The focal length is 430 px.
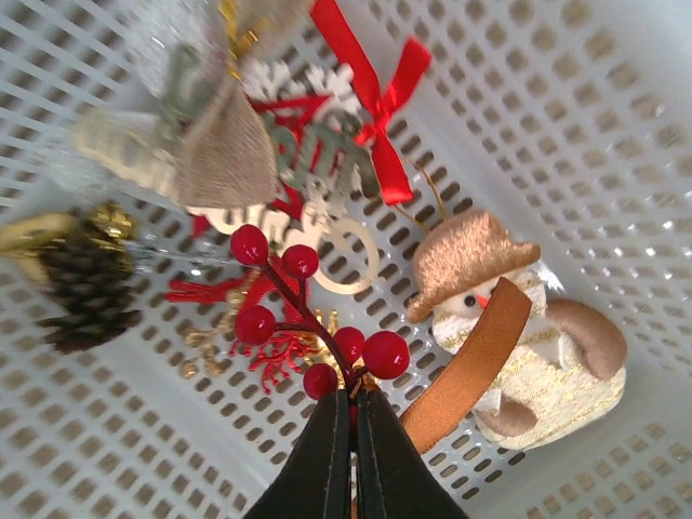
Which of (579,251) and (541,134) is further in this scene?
(579,251)

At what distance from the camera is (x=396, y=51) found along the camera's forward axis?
0.582 ft

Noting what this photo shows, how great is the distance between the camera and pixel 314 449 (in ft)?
0.216

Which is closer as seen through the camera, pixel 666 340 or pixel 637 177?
pixel 637 177

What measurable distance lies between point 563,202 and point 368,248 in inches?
3.43

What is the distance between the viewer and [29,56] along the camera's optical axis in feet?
0.479

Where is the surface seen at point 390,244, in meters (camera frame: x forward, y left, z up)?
(0.205, -0.020, 0.009)

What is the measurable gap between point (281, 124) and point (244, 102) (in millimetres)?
18

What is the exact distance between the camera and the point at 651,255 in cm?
15.3

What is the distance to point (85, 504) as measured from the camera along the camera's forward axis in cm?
16.6

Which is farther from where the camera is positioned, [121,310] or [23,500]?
[121,310]

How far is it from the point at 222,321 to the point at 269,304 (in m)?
0.025

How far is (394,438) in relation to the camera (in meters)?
0.069

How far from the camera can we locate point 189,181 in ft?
0.562

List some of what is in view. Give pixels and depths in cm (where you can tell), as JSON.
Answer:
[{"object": "pine cone", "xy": [87, 292], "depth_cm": 17.9}, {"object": "red berry sprig", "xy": [314, 330]}, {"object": "red bow", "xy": [373, 97], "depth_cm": 18.5}, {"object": "burlap ornament", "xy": [222, 141], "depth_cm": 17.3}, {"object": "snowman", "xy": [562, 391], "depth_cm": 20.3}, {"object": "white basket", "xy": [606, 130], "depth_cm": 12.7}]

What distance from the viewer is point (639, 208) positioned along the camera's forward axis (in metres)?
0.140

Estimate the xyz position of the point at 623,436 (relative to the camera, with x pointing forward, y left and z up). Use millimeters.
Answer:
(206, -134, -85)

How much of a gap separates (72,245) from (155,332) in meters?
0.057
